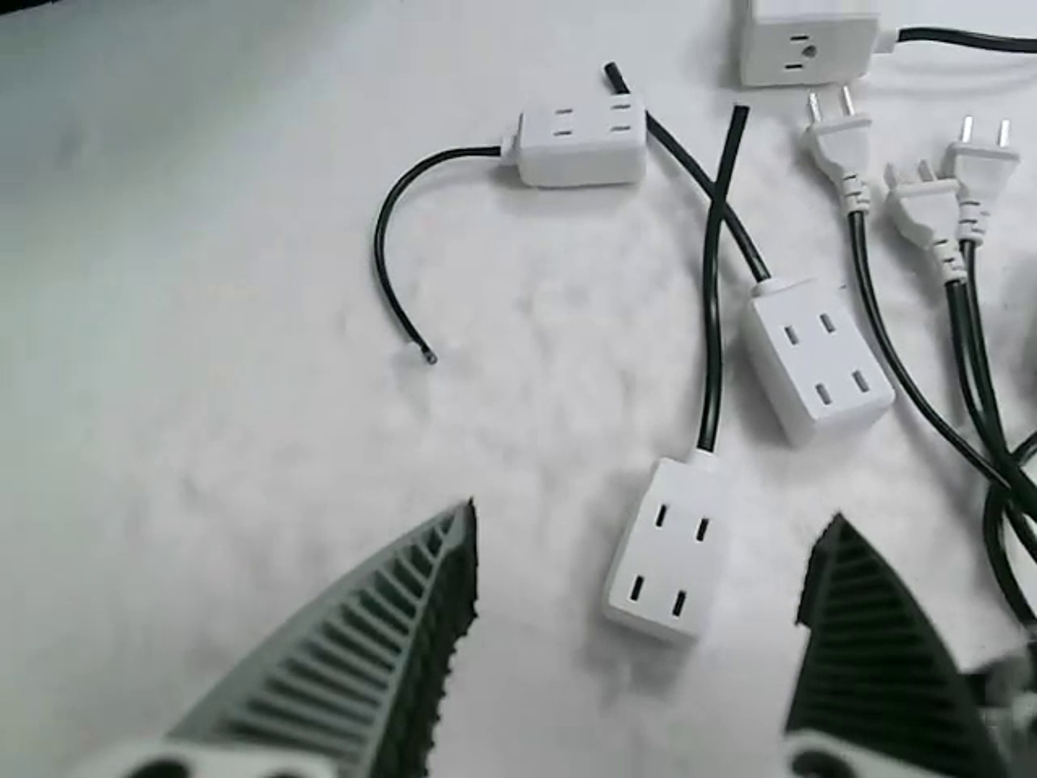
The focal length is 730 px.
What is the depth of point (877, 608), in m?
0.10
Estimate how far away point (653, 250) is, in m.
0.24
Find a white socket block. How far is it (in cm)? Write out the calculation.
Location: (827, 384)
Edge pixels: (773, 279), (850, 433)
Apparent size = sqrt((850 - 773)**2 + (433 - 279)**2) = 172 px
True size ~ 4.8 cm
Depth = focal length * true size / apparent size = 730 * 4.8 / 172 = 20.4 cm
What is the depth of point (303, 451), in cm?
22.9
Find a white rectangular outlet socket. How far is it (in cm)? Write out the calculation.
Location: (798, 41)
Edge pixels: (742, 42), (875, 42)
Apparent size = 875 - 742 = 133 px
True size ~ 4.3 cm
Depth = focal length * true size / apparent size = 730 * 4.3 / 133 = 23.6 cm
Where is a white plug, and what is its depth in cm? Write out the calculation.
Location: (668, 566)
Edge pixels: (647, 632), (703, 453)
Apparent size = sqrt((703 - 647)**2 + (632 - 453)**2) = 188 px
True size ~ 5.2 cm
Depth = focal length * true size / apparent size = 730 * 5.2 / 188 = 20.2 cm
